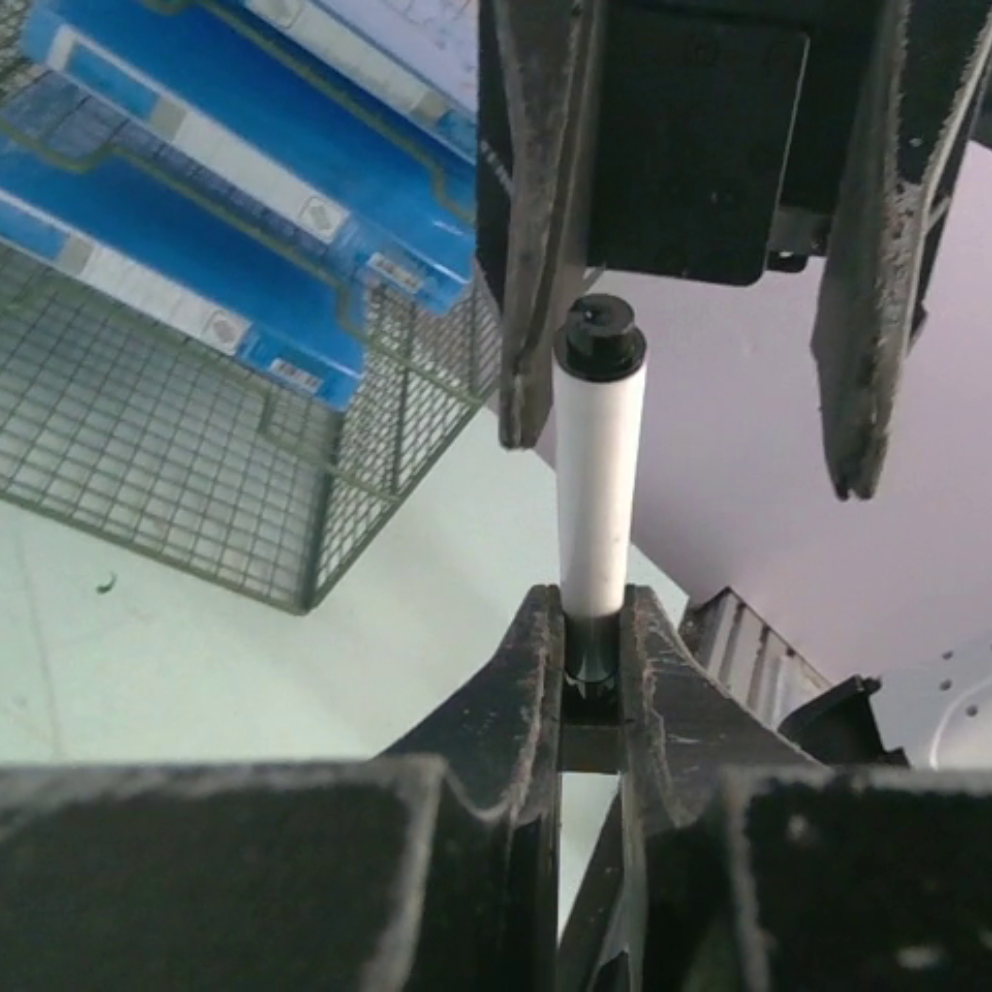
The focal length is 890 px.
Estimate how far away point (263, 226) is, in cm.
33.9
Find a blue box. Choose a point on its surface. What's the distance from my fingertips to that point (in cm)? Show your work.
Where the fingertips would meet: pixel (602, 605), depth ≈ 14.9 cm
Blue box: pixel (251, 108), depth ≈ 29.8 cm
Forward = object depth - fingertip depth = 29.8 - 14.9 = 14.9 cm
Right of the fingertips ≈ -12.1 cm
Down from the fingertips ≈ -15.0 cm
Total distance = √(forward² + right² + down²) = √(14.9² + (-12.1)² + (-15.0)²) = 24.4 cm
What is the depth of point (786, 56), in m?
0.162
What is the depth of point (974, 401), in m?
0.654
